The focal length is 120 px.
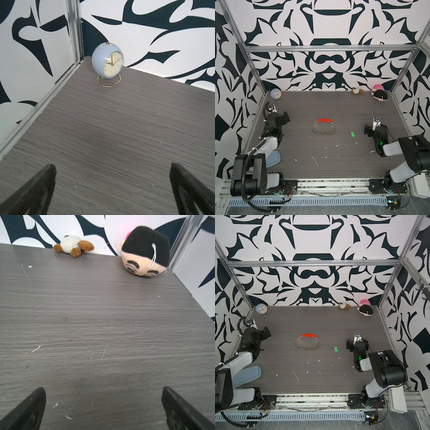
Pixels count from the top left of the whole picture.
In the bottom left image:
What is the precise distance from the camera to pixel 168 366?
7.05 inches

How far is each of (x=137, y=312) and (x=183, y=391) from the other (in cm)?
13.8

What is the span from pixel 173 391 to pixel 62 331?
15.8cm

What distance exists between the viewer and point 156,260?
269 mm

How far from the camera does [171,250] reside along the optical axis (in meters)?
0.435

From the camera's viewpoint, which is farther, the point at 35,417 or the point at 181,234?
the point at 181,234

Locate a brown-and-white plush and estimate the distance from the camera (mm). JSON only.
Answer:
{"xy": [73, 245], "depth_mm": 326}

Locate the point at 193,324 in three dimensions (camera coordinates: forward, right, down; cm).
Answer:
(24.7, 17.3, 0.4)

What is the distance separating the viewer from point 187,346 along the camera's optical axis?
0.686 ft

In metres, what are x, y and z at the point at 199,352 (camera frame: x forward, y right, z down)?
(0.205, 0.154, 0.047)

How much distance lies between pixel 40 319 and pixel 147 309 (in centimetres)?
20.0

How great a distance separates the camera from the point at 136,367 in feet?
0.555

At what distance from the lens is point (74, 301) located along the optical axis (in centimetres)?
23.2

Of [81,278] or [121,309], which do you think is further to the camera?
[81,278]

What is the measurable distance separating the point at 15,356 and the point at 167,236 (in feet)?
1.693

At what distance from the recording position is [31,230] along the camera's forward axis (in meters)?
0.351

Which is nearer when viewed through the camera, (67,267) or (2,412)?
(2,412)

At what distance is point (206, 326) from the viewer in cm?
24.9
